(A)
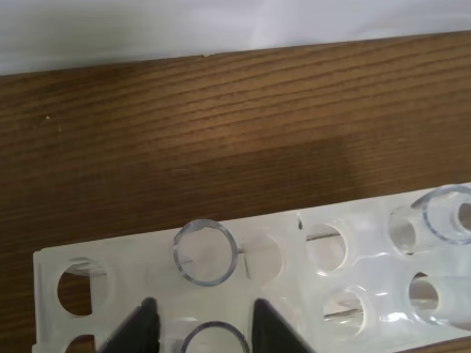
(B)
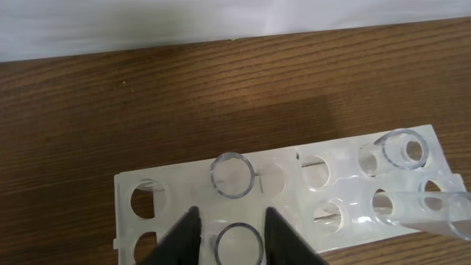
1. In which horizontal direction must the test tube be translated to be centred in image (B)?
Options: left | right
left
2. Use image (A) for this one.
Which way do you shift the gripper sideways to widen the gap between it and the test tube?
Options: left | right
left
